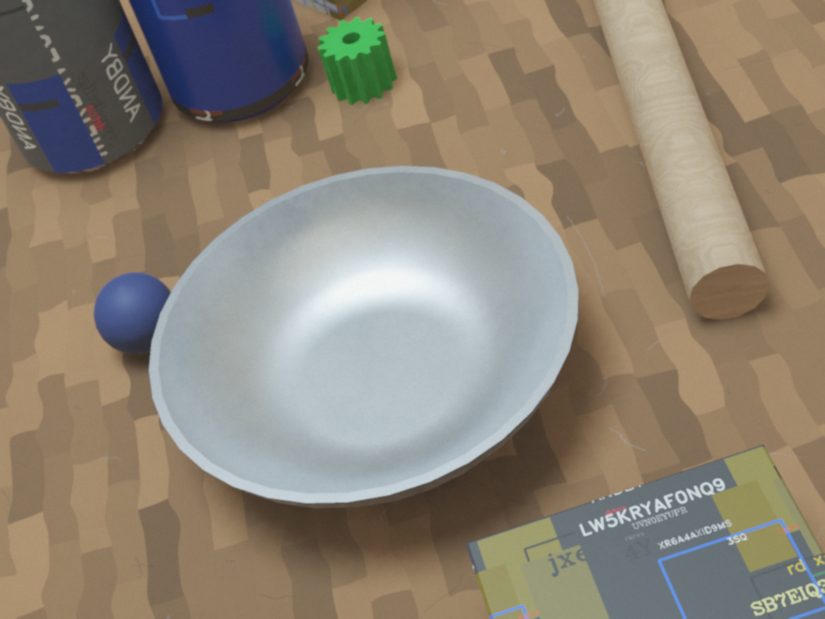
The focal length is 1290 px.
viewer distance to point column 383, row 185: 44.0 cm
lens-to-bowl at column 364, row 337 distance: 43.0 cm
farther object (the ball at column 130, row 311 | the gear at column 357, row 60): the gear
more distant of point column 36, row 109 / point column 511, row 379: point column 36, row 109
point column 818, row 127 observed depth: 45.7 cm
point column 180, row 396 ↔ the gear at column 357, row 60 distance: 16.9 cm
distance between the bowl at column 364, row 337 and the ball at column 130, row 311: 7.9 cm
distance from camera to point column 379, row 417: 40.6 cm
